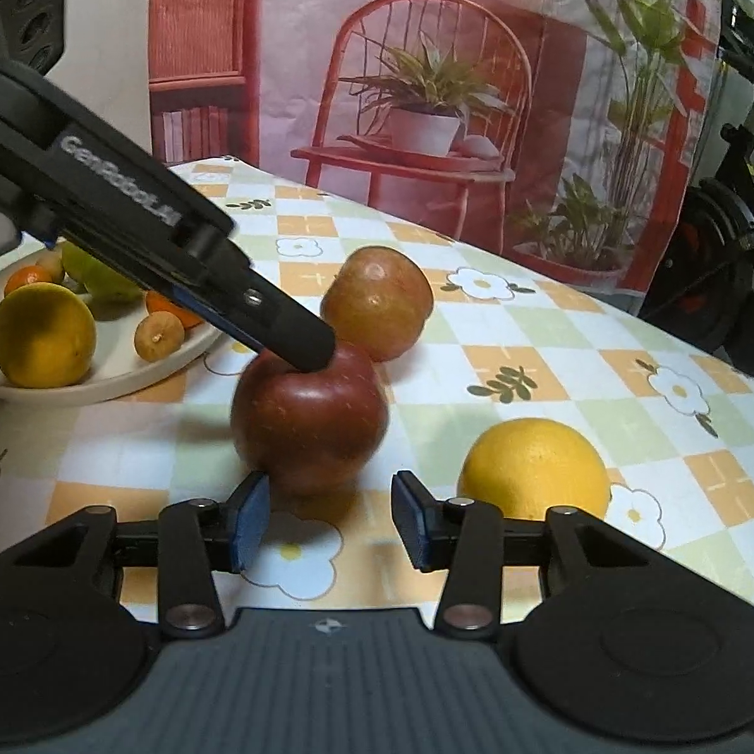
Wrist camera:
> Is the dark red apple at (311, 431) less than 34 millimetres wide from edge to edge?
No
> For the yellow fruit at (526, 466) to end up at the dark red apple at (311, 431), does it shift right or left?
left
